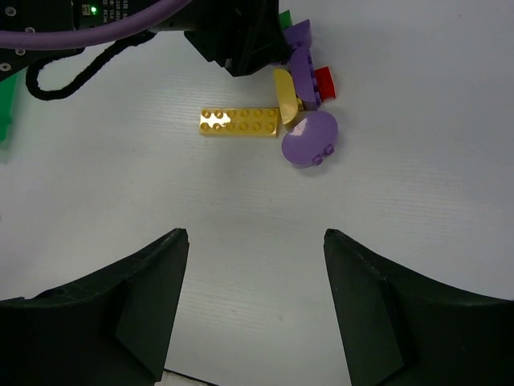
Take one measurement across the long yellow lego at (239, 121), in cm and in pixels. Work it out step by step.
Actual size ≈ 3.1 cm
Opposite edges: (239, 108), (239, 135)
Size in pixels = 135 − 108 = 27 px
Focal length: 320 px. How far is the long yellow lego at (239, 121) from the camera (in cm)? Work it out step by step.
Distance = focal length × actual size / size in pixels = 320 × 3.1 / 27 = 36.7 cm
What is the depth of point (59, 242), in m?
0.433
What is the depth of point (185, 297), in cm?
37.8
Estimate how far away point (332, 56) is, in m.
0.350
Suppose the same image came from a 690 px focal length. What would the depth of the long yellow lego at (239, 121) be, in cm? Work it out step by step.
Distance = focal length × actual size / size in pixels = 690 × 3.1 / 27 = 79.2 cm
